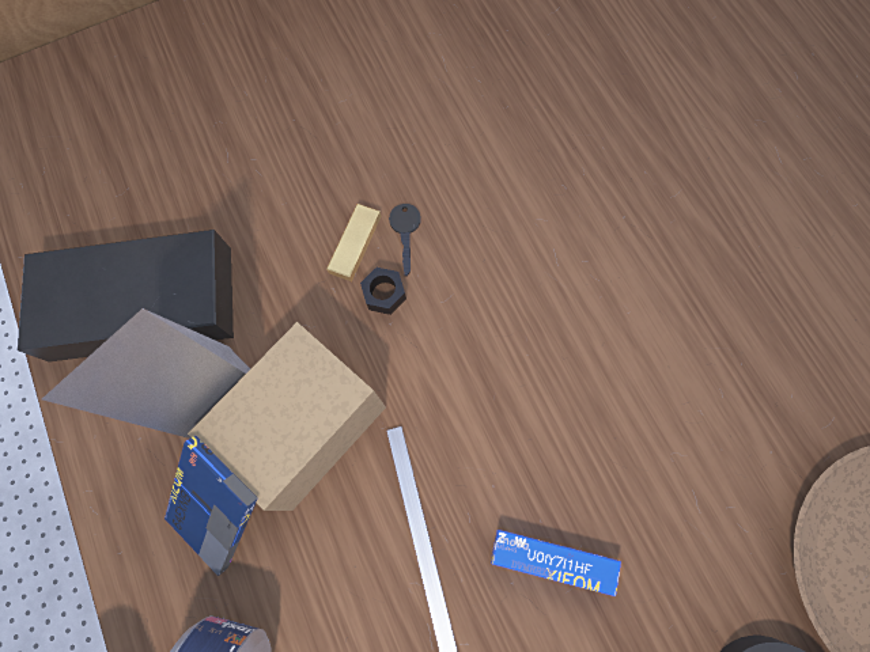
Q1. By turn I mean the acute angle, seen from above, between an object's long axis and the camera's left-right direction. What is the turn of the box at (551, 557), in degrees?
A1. 14

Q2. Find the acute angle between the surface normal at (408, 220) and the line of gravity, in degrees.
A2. 1

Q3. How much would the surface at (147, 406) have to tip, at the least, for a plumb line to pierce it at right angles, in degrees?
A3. 90

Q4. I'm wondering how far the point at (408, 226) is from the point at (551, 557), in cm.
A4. 22.5

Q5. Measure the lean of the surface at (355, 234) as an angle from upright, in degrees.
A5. 90

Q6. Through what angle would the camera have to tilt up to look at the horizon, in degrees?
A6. 73

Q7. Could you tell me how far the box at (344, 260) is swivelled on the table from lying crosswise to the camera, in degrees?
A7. 69

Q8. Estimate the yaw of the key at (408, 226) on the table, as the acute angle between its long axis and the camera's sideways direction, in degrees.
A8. 79

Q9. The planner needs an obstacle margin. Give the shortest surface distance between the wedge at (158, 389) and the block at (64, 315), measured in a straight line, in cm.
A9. 0.5

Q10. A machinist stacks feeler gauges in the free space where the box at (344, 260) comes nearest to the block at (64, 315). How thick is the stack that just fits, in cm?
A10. 6.5

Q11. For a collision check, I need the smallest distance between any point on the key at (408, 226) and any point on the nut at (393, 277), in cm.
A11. 0.3

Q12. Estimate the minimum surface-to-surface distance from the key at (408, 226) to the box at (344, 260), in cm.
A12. 0.6

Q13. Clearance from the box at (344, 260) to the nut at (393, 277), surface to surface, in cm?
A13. 1.0

